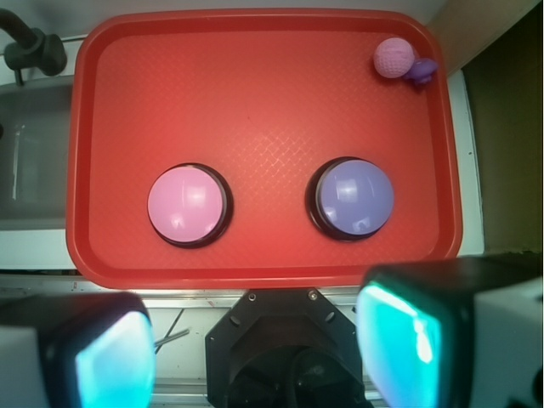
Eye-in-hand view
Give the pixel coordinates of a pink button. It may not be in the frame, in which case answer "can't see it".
(187, 205)
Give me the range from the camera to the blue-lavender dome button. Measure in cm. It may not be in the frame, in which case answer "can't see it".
26.8
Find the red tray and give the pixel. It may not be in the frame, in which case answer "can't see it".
(255, 93)
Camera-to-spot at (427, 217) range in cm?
30.4
